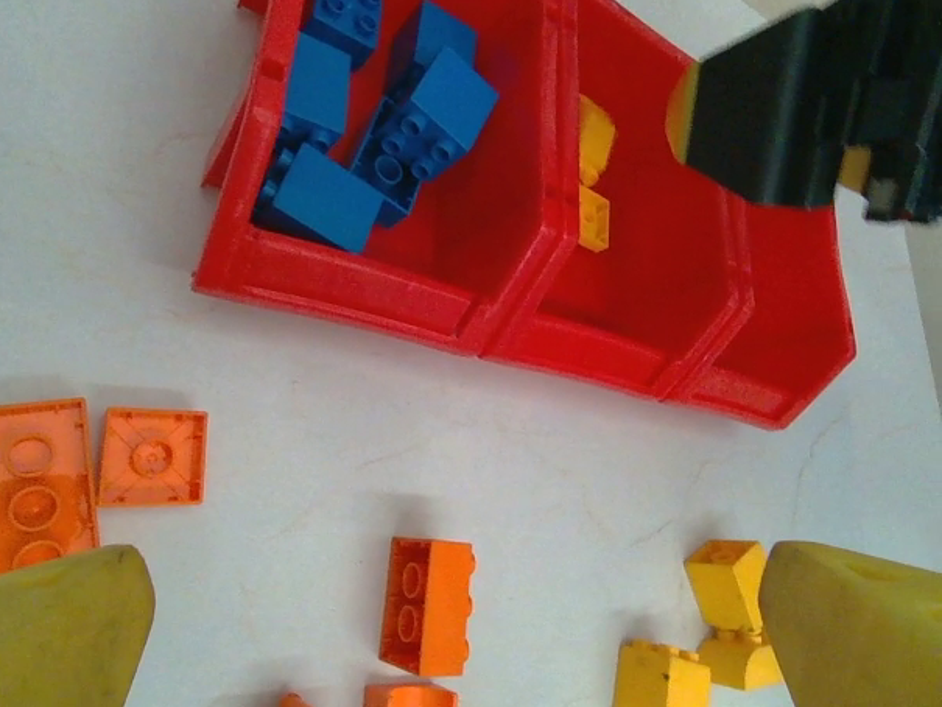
Prompt: To come at the orange brick located at (x=27, y=450) from its side facing away from the gripper, should you approach it from its right or left, in the camera's view?
Response: left

Prompt: When the orange brick located at (x=27, y=450) is pulled away from the block located at (x=428, y=601), which side of the orange brick located at (x=27, y=450) goes first, left or right?
Response: left

